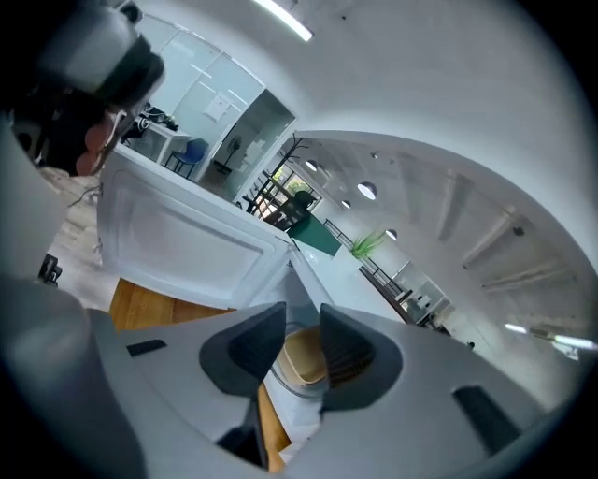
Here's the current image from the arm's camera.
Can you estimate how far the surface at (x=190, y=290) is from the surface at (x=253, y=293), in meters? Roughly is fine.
Close to 0.15 m.
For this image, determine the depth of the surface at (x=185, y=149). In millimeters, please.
Somewhere near 1927 mm.
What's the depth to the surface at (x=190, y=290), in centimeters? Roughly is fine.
Maybe 26 cm.
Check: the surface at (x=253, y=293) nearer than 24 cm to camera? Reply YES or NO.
NO
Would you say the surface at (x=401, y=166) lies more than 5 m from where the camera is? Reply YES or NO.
NO
